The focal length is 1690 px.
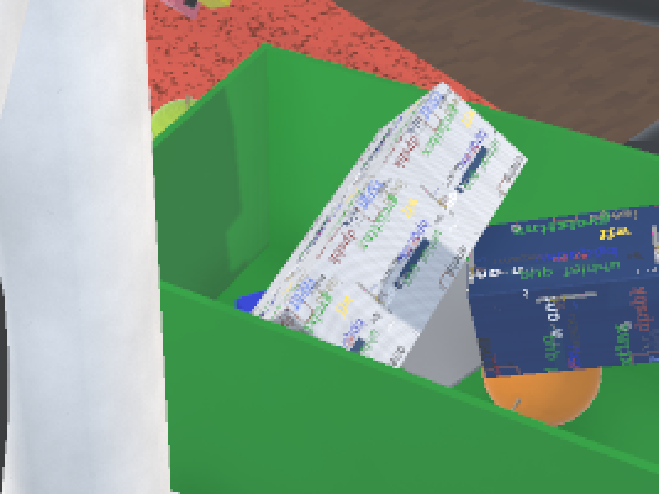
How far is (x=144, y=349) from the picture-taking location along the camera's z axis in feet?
2.357

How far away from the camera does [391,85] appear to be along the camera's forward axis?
3.668 ft

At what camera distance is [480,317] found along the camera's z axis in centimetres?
100.1

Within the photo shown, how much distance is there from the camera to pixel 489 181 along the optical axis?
102.6cm

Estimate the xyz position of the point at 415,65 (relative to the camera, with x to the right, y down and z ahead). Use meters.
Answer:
(0.074, -0.156, 1.464)

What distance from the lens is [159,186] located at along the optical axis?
1.077 metres

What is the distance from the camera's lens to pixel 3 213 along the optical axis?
0.660 meters

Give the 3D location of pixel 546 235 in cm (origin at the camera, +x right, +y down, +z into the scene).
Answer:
(12.8, -0.7, 102.0)

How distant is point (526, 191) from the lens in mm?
1111

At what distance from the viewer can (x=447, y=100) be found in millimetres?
1032

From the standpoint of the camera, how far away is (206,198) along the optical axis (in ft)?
3.743

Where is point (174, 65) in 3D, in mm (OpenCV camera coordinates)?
(-134, -157, 1463)

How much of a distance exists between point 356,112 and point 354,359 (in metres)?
0.288
